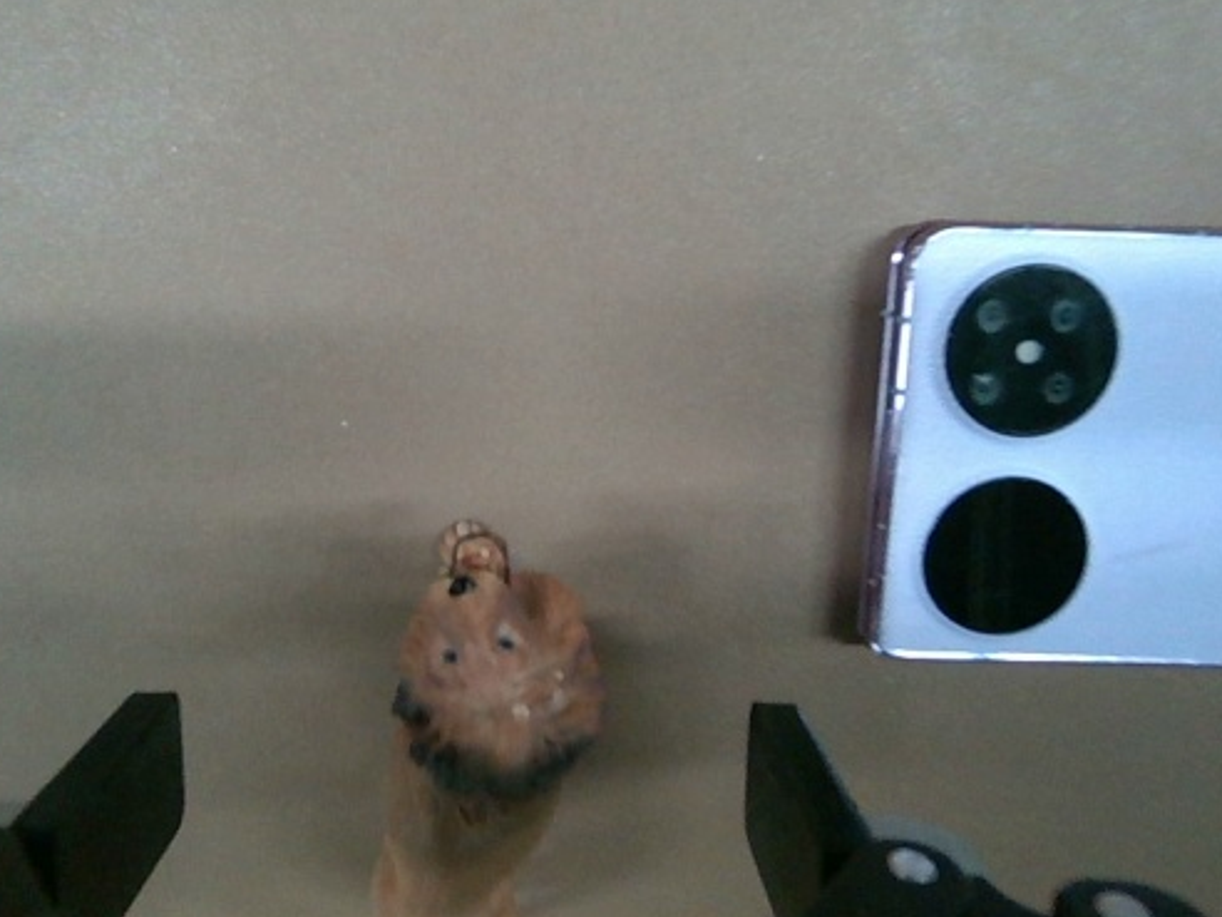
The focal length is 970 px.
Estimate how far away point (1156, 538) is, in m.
0.18
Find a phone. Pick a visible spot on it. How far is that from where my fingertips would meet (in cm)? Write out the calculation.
Where the fingertips would meet: pixel (466, 760), depth ≈ 16.4 cm
Phone: pixel (1091, 383), depth ≈ 17.7 cm
Ahead = object depth - fingertip depth = 17.7 - 16.4 = 1.3 cm
Right of the fingertips ≈ 11.5 cm
Down from the fingertips ≈ -6.4 cm
Total distance = √(ahead² + right² + down²) = √(1.3² + 11.5² + (-6.4)²) = 13.2 cm
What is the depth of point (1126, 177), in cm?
18.2
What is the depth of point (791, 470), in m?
0.19
